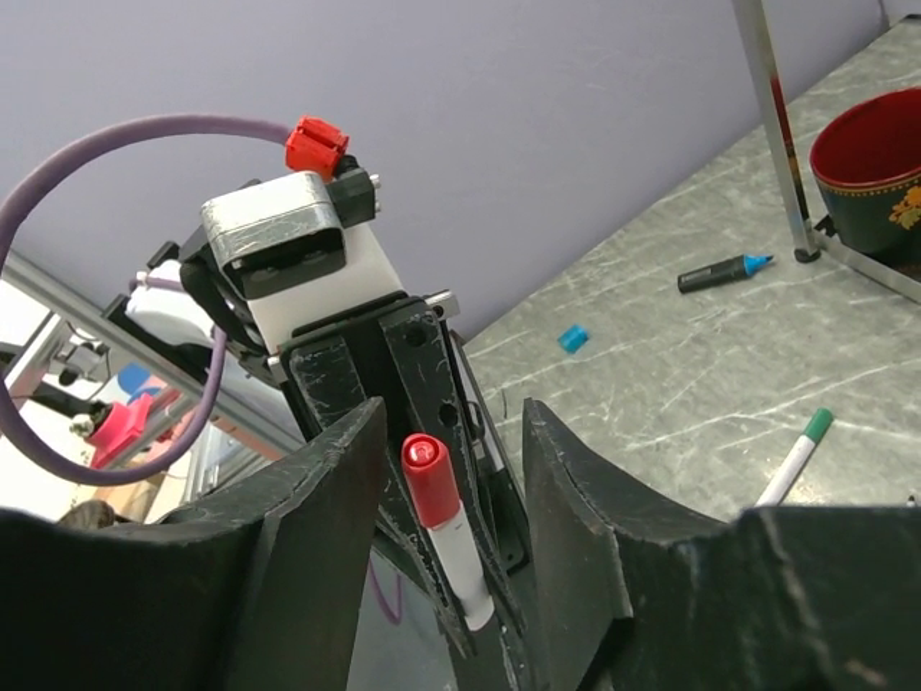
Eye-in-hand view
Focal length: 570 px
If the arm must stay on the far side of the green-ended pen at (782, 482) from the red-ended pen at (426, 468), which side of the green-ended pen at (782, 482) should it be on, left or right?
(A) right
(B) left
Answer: A
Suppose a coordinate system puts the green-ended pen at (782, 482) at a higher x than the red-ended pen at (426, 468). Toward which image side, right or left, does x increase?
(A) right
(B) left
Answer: A
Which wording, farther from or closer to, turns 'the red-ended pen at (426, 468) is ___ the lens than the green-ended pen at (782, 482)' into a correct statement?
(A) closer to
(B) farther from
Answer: A
